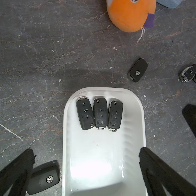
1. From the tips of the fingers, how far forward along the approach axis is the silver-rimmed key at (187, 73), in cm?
~26.0cm
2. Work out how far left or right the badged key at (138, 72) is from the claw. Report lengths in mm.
Right 139mm
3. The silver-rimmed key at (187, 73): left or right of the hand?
Right
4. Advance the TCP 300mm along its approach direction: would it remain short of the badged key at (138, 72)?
No
